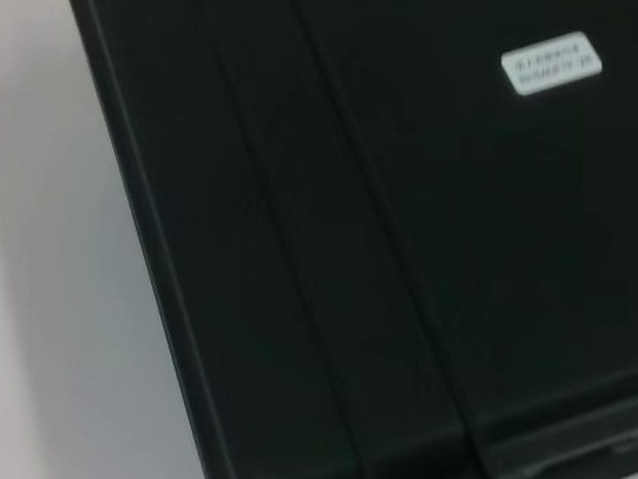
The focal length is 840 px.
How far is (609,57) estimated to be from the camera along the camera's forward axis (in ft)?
0.85

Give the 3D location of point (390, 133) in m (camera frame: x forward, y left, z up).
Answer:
(0.246, -0.021, 0.031)

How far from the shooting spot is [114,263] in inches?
13.65

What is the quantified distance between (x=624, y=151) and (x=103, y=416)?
207mm

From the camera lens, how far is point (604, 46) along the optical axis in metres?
0.26

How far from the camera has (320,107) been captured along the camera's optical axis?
0.825 ft

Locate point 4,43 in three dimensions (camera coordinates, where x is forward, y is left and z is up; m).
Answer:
(0.389, 0.142, 0.088)

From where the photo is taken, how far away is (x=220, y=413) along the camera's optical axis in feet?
0.70

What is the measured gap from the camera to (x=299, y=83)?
0.26 m

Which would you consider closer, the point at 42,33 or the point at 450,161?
the point at 450,161

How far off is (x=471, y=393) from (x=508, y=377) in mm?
11

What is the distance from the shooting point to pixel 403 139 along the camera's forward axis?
9.65 inches

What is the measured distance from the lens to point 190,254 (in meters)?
0.23

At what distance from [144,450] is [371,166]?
0.15 m

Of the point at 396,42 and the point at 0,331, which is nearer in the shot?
the point at 396,42

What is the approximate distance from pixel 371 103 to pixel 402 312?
67mm

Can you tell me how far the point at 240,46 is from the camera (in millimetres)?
262

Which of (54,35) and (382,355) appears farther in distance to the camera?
(54,35)

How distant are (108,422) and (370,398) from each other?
146 millimetres

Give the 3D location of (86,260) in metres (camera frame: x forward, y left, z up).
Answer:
(0.347, 0.095, -0.009)
